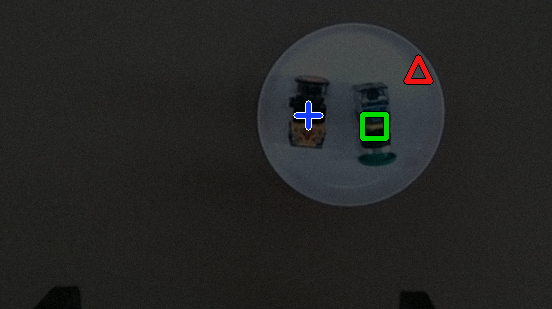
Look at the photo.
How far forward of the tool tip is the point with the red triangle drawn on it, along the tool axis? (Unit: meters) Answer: 0.380 m.
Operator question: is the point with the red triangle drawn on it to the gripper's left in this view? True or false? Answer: False.
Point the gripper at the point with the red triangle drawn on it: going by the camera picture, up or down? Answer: Up.
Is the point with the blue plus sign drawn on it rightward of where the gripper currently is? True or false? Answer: True.
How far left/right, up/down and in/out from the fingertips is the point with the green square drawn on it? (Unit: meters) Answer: Right 0.103 m, up 0.000 m, forward 0.354 m.
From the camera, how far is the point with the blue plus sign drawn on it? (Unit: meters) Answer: 0.519 m.
